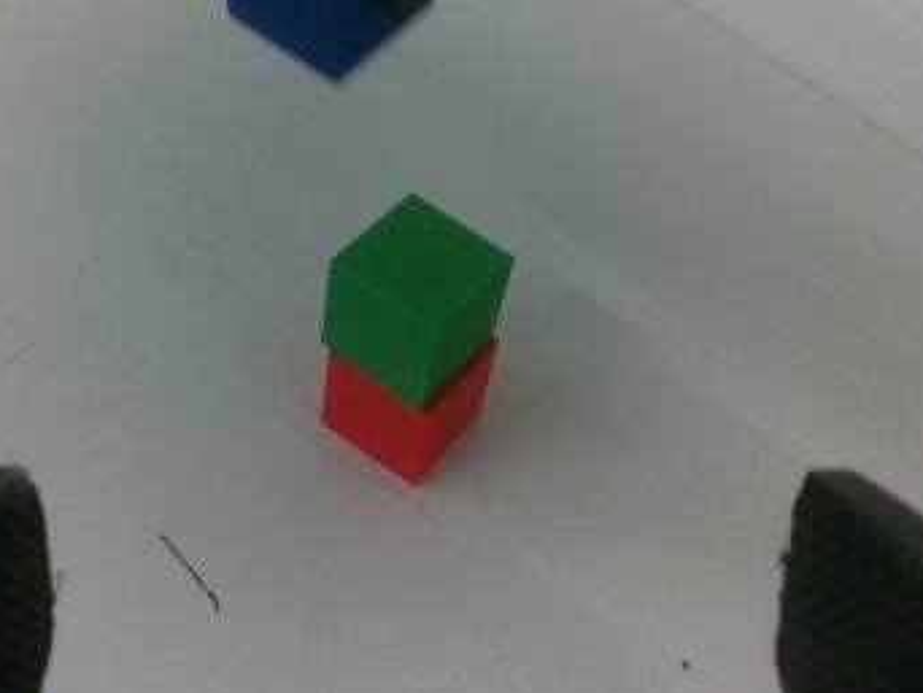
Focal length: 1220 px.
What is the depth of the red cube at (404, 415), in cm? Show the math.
Actual size ≈ 6.4 cm
Endpoints: (325, 421), (478, 410)
Apparent size = √((478 − 325)² + (421 − 410)²) = 153 px
Distance from the camera = focal length × actual size ÷ apparent size = 1220 × 6.4 ÷ 153 = 51.0 cm
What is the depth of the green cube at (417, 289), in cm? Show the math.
Actual size ≈ 6.8 cm
Endpoints: (361, 371), (463, 224)
Apparent size = √((463 − 361)² + (371 − 224)²) = 179 px
Distance from the camera = focal length × actual size ÷ apparent size = 1220 × 6.8 ÷ 179 = 46.3 cm
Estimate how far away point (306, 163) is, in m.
0.620
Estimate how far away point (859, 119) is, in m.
0.700
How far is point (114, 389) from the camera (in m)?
0.512
